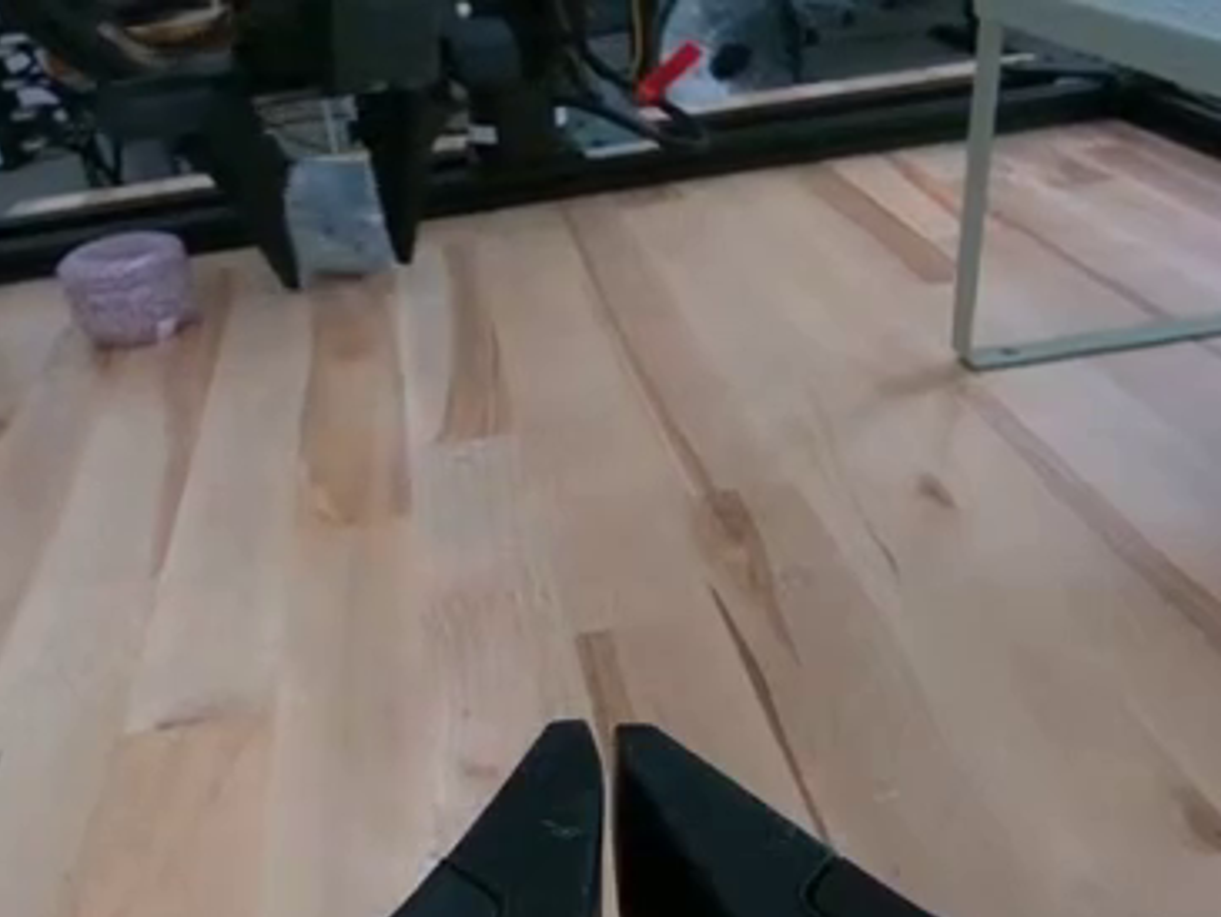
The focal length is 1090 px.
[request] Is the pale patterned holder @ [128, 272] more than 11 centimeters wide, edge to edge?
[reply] No.
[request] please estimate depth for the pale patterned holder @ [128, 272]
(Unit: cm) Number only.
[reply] 51.7
